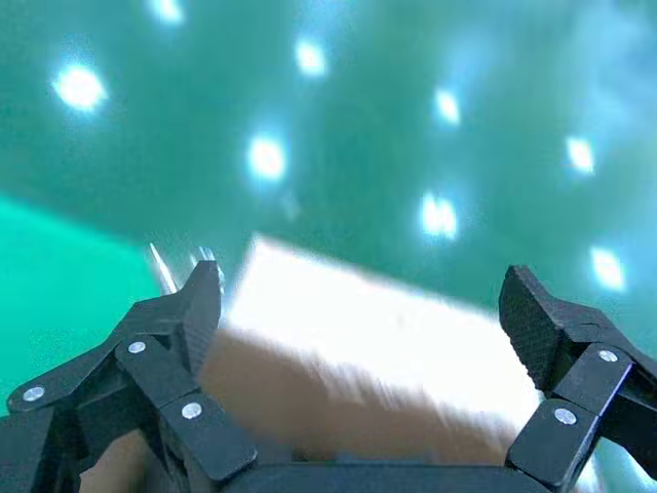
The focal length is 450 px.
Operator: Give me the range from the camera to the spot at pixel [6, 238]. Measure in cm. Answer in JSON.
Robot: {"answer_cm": 45.7}
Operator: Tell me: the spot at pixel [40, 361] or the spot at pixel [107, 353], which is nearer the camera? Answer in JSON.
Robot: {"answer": "spot at pixel [107, 353]"}
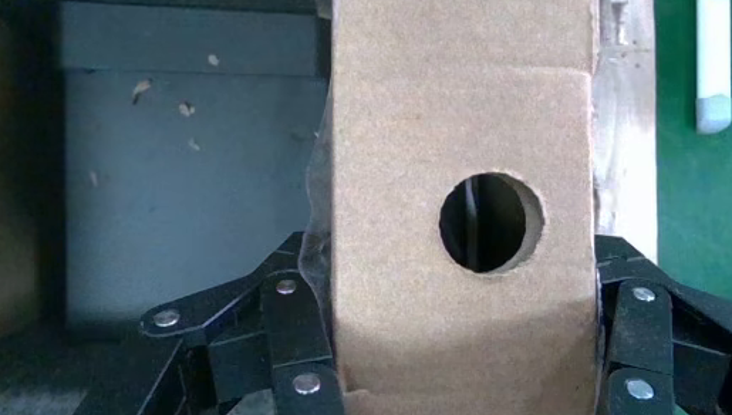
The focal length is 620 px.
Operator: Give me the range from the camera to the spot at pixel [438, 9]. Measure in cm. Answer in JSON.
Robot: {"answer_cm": 11.3}
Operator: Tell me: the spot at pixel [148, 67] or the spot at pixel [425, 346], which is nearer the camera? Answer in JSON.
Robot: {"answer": "spot at pixel [425, 346]"}
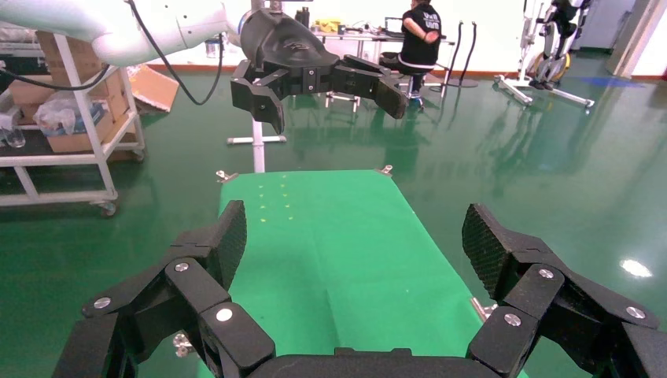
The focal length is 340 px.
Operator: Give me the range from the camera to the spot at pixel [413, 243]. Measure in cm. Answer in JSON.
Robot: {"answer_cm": 90.0}
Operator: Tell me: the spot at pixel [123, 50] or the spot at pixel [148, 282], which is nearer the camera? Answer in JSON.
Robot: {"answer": "spot at pixel [148, 282]"}
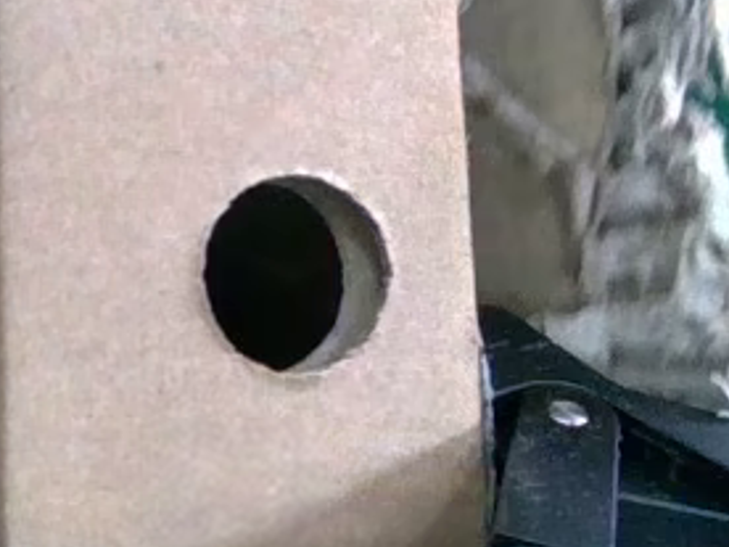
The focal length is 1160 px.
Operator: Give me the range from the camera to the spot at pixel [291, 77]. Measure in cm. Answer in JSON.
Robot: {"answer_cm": 11.3}
